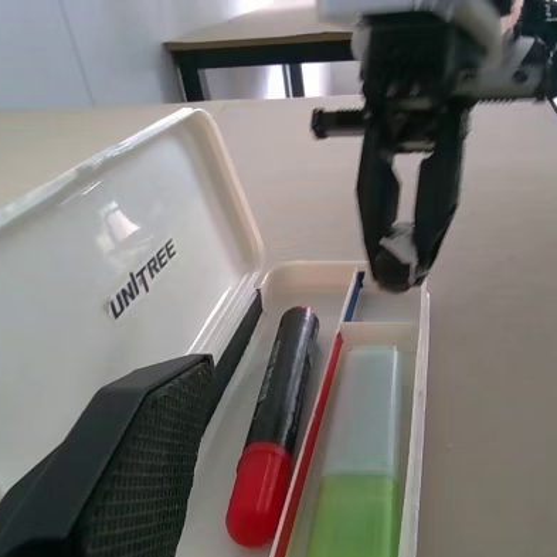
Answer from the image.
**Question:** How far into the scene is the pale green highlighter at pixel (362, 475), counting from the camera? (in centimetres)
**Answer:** 17.9 centimetres

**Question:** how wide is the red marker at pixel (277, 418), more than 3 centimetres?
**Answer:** no

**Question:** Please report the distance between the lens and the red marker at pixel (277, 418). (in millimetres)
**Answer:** 198 millimetres

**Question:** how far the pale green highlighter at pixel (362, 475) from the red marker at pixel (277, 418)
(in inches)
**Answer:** 1.5 inches

